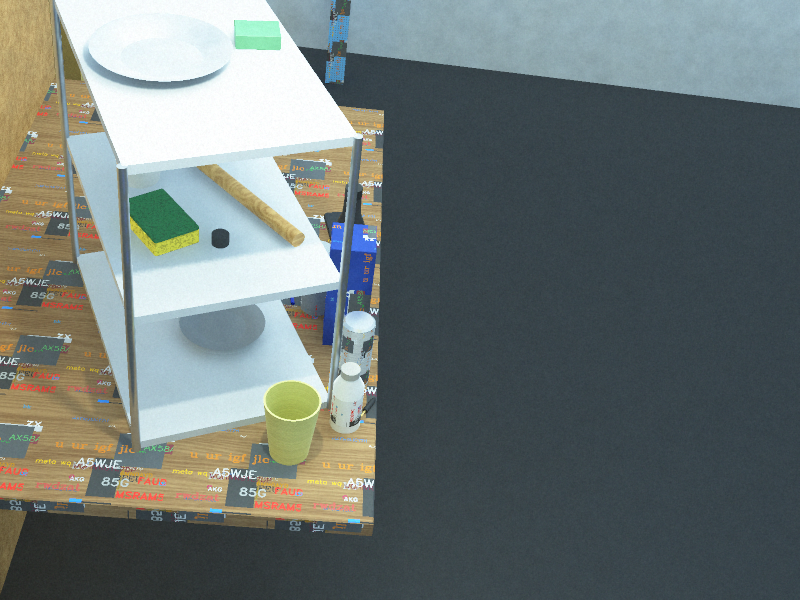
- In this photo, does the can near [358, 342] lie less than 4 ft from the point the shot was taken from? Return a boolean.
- false
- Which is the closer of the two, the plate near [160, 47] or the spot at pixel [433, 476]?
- Closer: the plate near [160, 47]
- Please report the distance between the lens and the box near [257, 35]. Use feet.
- I'd estimate 5.5 ft.
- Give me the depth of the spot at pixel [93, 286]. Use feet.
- Looks like 6.6 ft.
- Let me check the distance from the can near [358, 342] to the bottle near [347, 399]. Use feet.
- 0.3 ft or so.
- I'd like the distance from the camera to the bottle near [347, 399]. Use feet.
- About 5.8 ft.
